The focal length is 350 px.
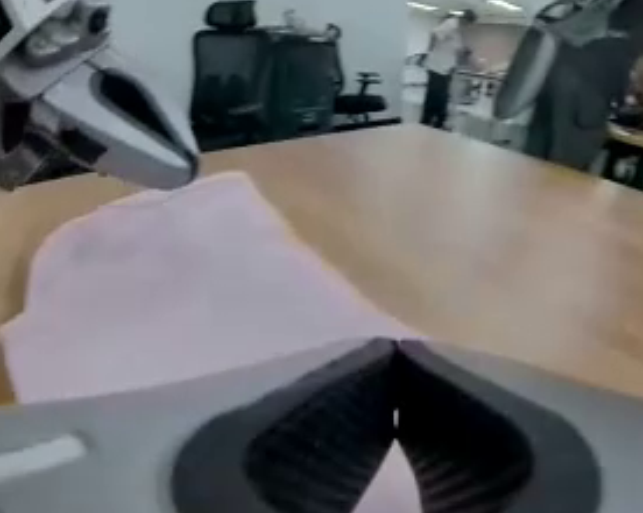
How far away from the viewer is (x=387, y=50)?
3.552 metres

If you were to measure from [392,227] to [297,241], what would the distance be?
4.38 inches

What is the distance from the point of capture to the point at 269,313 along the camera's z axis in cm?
29.2

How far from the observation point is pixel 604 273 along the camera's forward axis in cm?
30.5

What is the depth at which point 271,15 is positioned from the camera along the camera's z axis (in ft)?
8.377

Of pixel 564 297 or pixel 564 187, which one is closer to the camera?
pixel 564 297

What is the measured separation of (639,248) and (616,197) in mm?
191

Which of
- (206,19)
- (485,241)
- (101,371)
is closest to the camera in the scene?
(101,371)

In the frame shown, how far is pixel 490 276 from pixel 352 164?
1.172 ft

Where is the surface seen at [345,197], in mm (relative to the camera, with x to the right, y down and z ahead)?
(32, -81, 481)

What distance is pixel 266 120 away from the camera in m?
2.339

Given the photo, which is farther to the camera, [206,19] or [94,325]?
[206,19]

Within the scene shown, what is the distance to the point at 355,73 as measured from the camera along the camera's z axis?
3362mm

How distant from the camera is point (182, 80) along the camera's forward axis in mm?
2380

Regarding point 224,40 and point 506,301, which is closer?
point 506,301

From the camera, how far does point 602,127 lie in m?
0.972

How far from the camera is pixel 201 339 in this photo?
268 mm

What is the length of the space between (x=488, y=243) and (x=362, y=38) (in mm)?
3683

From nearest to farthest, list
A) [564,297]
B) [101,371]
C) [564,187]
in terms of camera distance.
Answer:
[101,371] < [564,297] < [564,187]

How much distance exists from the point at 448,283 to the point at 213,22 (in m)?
2.136

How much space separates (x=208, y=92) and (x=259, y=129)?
413 millimetres

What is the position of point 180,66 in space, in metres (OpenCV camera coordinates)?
(-1.094, -1.324, 2.321)

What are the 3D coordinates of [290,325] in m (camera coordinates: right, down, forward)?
(-0.024, 0.053, 0.281)
